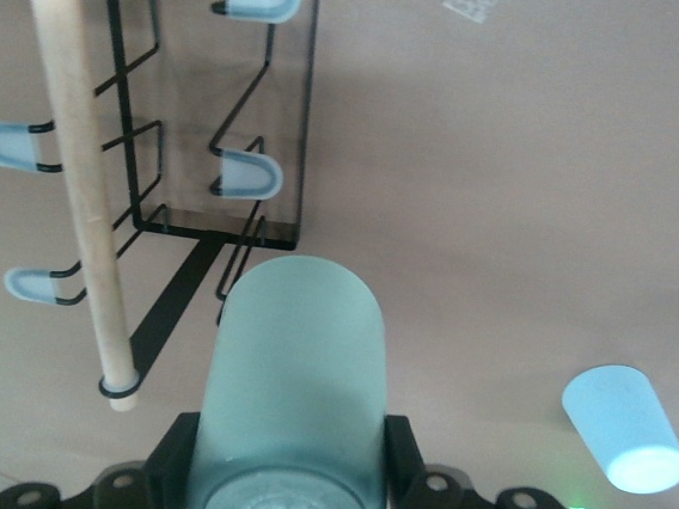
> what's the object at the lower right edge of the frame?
a light blue cup
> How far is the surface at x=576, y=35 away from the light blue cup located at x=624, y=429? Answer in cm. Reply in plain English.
Approximately 29.5cm.
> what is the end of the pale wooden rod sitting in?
It's in a black ring on the wire rack.
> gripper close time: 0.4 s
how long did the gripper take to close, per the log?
It took 0.4 s to close.
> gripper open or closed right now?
It's closed around the item between its fingers.
